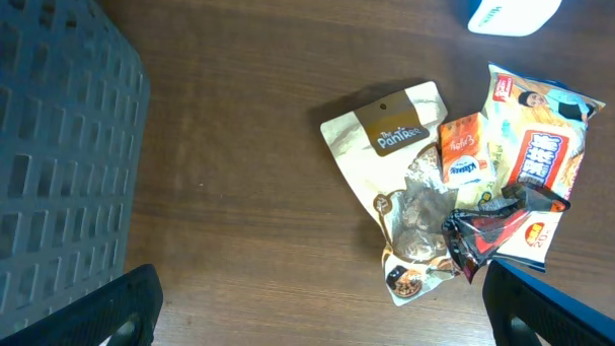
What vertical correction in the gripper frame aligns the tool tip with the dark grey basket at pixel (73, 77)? up by 0.8 in
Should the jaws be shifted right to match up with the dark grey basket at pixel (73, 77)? no
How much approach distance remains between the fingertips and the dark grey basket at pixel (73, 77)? about 7.2 in
